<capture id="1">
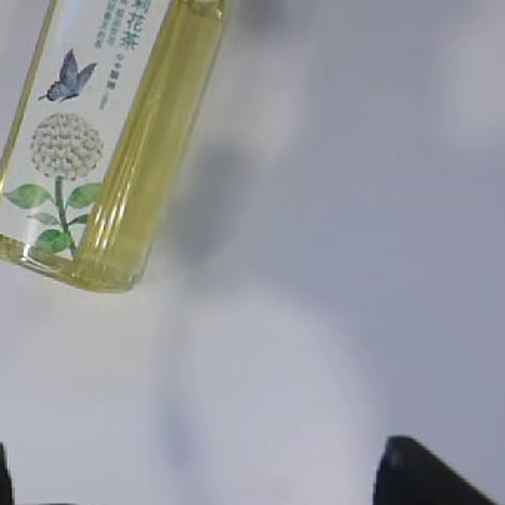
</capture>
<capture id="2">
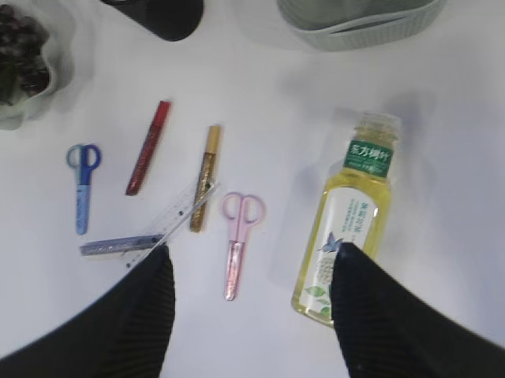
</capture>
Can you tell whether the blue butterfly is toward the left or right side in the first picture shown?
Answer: Left.
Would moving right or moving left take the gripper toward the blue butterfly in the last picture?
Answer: Right.
